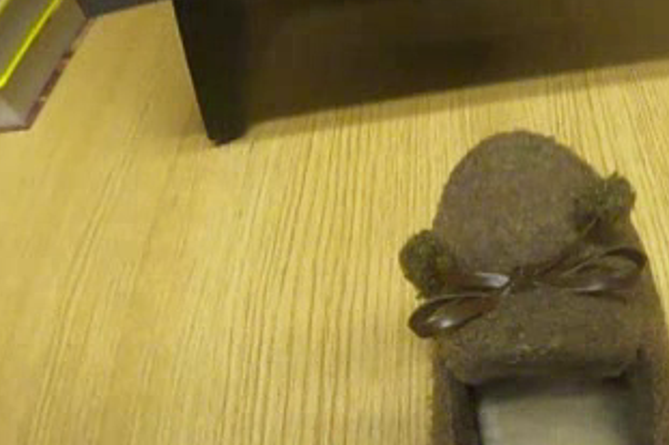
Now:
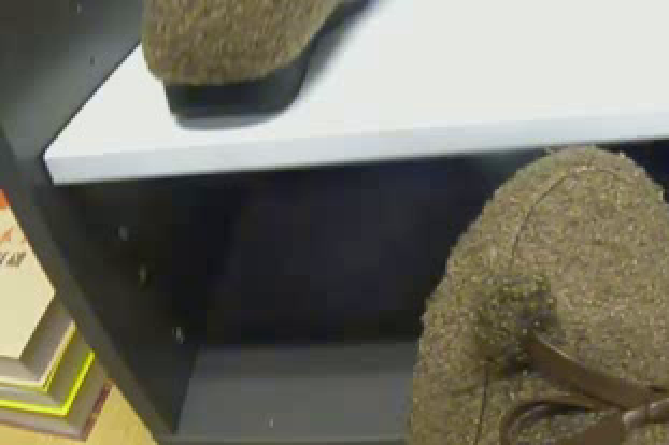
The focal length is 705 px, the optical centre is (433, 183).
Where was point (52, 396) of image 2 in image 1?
out of view
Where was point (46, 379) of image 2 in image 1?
out of view
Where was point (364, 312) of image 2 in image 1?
out of view
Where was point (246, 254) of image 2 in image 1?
out of view
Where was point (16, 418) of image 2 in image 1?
out of view
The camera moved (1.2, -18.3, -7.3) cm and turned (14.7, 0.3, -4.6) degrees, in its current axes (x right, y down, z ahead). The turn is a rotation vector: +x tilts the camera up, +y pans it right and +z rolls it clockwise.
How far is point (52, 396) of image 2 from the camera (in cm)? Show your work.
Same point in image 1: out of view, so can't triangulate
Estimated depth ≈ 43.0 cm
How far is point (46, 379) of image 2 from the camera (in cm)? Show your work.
Same point in image 1: out of view, so can't triangulate
Estimated depth ≈ 42.1 cm
